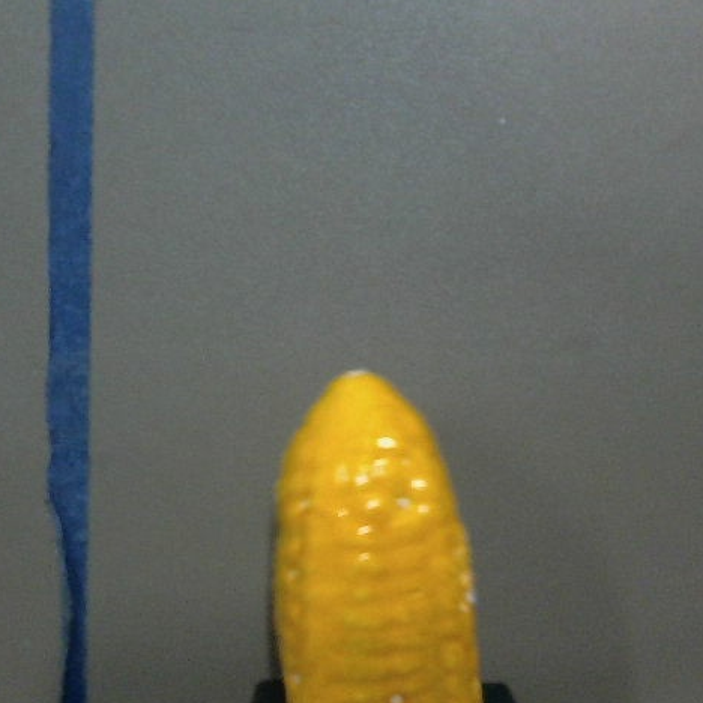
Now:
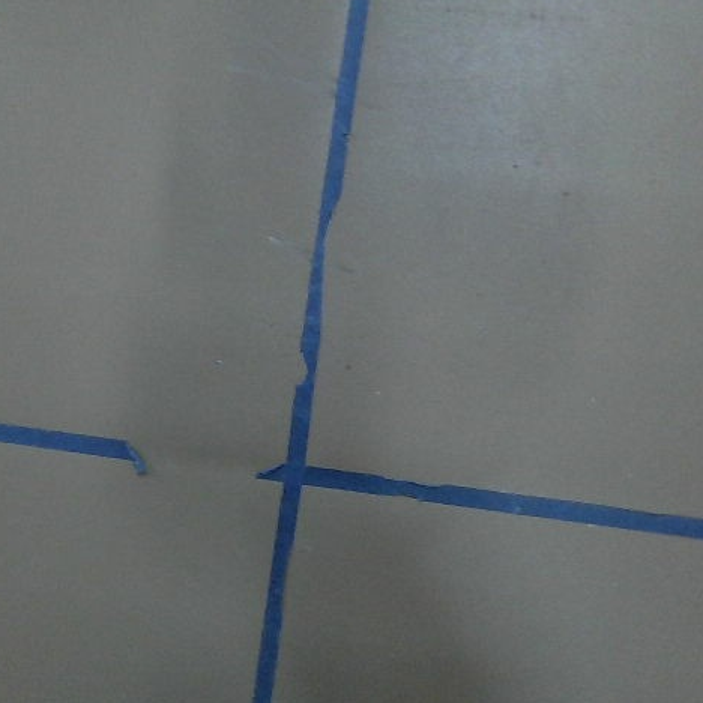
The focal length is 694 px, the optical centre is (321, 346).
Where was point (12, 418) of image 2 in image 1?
out of view
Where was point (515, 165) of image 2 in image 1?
out of view
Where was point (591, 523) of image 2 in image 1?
out of view
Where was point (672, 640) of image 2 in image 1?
out of view
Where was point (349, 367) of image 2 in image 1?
out of view
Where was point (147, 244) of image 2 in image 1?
out of view
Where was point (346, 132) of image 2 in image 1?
out of view
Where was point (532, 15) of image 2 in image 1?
out of view
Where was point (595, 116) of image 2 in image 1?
out of view
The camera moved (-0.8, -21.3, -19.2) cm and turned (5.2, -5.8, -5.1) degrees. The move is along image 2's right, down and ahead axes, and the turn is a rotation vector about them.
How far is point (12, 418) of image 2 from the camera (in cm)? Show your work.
Match in image 1: out of view, so can't triangulate
Depth by eye ≈ 37.5 cm
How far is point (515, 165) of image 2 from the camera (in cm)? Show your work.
Match in image 1: out of view, so can't triangulate
Depth by eye ≈ 35.0 cm
